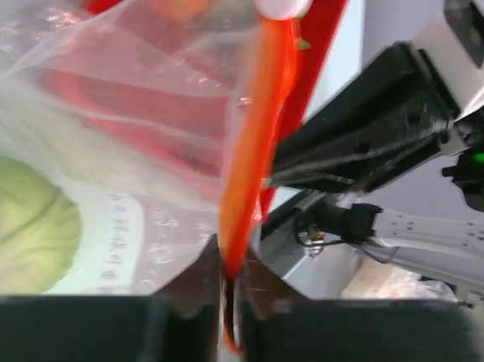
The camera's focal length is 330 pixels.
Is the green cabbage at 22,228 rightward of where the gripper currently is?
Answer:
no
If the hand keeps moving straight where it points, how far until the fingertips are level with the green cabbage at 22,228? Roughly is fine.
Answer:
0.07 metres in the pointing direction.
